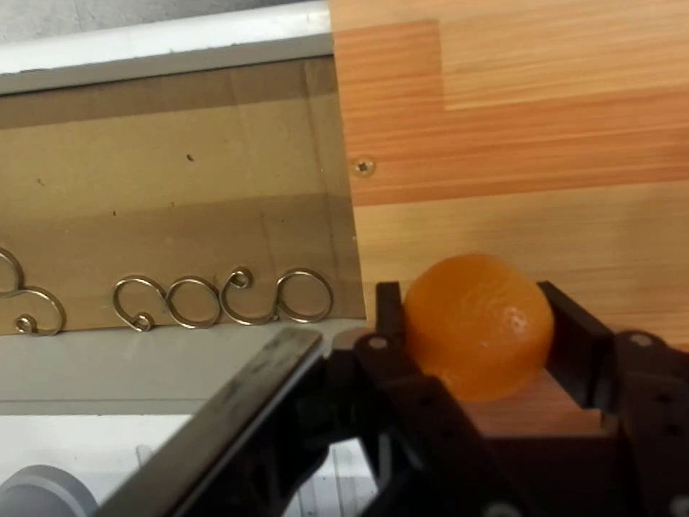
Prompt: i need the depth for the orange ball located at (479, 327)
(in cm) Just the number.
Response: 14.0

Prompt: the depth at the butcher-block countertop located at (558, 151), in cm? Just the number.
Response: 17.3

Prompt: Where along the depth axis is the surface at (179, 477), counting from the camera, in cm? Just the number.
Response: 8.6

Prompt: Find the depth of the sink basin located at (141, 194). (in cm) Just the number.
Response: 30.9

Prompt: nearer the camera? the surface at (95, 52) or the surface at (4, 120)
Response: surface at (95, 52)

